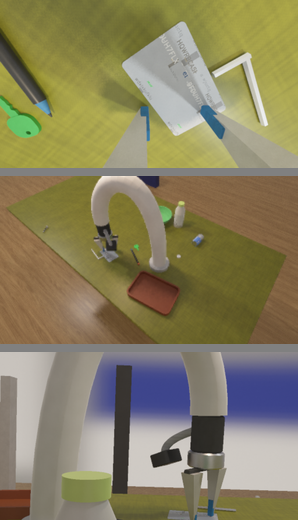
The pen at (22, 76) and the card at (174, 79) are 11 centimeters apart.
The 3D distance between the spot at pixel (187, 29) and the hex key at (250, 82) comes to 7 centimeters.
Between the spot at pixel (265, 61) and the spot at pixel (5, 64), the distance is 19 centimeters.
The spot at pixel (127, 15) lies at a distance from the spot at pixel (246, 116) of about 13 centimeters.
Relative to the camera, the card at (174, 79) sits at a depth of 9 centimeters.
The range from the camera to the spot at pixel (144, 22) is 8 centimeters.
From the lens, the hex key at (250, 82) is about 9 centimeters away.
